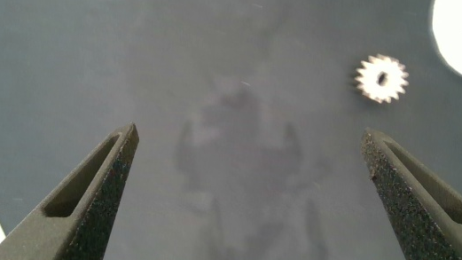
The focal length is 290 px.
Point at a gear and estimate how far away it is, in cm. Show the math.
Location: (381, 76)
Opposite edges: (362, 68), (404, 89)
Span in pixels = √((404 − 362)² + (89 − 68)²) = 47 px
True span ≈ 4.5 cm
Distance = focal length × true span / span in pixels = 290 × 4.5 / 47 = 27.8 cm
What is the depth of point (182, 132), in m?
0.31
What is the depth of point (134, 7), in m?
0.29
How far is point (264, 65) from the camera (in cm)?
29.9
